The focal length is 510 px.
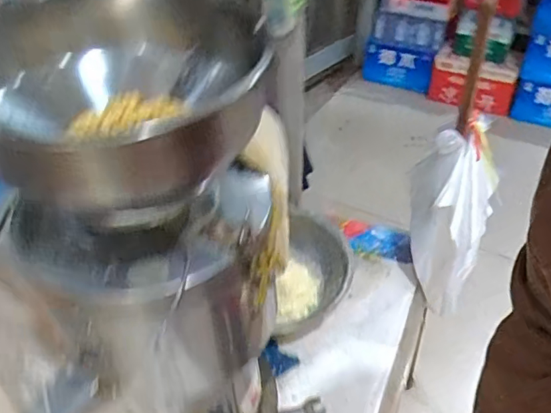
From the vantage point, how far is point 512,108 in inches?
94.12

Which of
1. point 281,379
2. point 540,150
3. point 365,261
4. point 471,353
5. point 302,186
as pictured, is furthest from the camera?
point 540,150

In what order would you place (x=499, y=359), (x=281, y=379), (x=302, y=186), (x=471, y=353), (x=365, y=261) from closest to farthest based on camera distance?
1. (x=499, y=359)
2. (x=281, y=379)
3. (x=365, y=261)
4. (x=302, y=186)
5. (x=471, y=353)

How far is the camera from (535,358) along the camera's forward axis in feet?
1.284

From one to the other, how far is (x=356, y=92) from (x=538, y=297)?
2.387 meters

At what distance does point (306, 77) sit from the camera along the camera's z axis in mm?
2698

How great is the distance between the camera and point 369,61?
2681 millimetres

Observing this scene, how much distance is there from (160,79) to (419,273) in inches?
26.05

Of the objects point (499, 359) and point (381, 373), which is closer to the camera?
point (499, 359)

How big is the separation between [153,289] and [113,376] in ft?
0.463

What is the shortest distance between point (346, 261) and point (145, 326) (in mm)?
652

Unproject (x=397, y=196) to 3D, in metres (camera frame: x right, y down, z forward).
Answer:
(0.506, -0.041, 2.083)

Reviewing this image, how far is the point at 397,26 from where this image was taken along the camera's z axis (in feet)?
8.187

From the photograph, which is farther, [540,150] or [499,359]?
[540,150]

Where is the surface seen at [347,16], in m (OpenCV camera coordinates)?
(0.388, -1.019, 2.727)

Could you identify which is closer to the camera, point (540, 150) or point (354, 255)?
point (354, 255)

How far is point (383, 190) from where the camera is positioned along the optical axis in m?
2.098

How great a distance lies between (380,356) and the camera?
2.857 feet

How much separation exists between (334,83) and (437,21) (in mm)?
641

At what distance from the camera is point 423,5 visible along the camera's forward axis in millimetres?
2440

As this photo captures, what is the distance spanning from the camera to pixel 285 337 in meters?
0.884

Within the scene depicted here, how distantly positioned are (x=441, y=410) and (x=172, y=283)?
1.153m

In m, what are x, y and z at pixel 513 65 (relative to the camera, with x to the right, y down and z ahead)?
(1.174, -0.699, 2.462)
